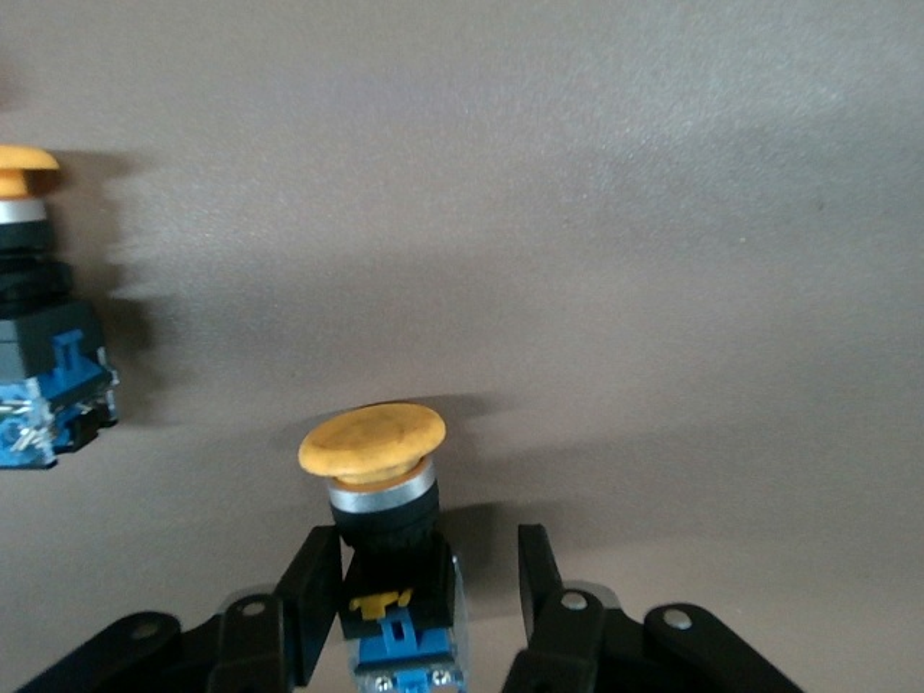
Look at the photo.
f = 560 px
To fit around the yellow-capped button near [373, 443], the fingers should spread 3.7 centimetres.
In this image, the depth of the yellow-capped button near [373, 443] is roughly 13.7 centimetres.
